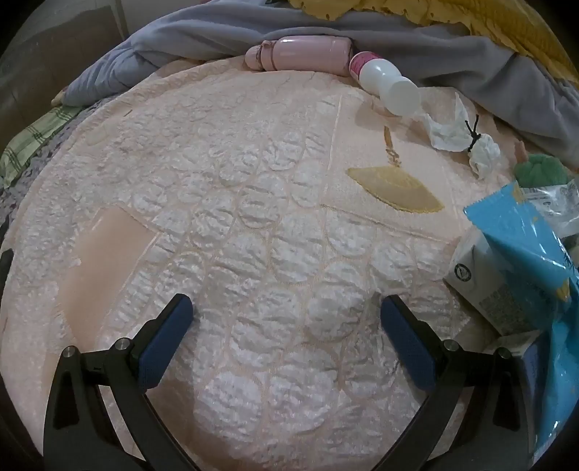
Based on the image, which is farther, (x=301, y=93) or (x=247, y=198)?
(x=301, y=93)

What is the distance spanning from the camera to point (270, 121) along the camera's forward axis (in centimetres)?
18.4

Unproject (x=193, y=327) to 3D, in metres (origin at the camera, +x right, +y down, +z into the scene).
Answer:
(-0.047, 0.045, 0.096)

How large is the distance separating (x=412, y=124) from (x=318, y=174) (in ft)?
0.422

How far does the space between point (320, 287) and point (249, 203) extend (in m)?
0.067

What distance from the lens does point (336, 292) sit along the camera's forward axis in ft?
0.346

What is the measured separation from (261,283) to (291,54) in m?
0.306

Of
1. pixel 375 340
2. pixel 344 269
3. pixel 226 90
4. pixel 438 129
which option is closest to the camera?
pixel 375 340

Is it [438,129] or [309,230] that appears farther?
[438,129]

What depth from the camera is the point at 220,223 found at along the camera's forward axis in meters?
0.130

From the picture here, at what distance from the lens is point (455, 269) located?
9.3 cm

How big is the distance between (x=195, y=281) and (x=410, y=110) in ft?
0.749

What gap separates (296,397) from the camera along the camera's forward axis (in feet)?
0.255

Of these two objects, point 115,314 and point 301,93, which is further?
point 301,93

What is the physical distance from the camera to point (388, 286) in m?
0.106

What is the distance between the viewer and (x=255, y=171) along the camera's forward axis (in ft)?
0.496

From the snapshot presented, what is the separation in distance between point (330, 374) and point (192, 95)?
339 mm

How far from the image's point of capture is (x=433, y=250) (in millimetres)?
116

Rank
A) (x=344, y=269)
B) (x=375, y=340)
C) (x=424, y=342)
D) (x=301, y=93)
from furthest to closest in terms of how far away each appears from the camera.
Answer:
(x=301, y=93) → (x=344, y=269) → (x=375, y=340) → (x=424, y=342)

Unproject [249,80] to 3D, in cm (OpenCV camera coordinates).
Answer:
(-5.4, -21.2, 25.1)

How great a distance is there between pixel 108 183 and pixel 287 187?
18.0 cm

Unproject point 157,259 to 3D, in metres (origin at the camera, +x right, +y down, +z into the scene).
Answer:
(-0.079, 0.015, 0.117)

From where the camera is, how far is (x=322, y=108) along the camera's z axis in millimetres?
193
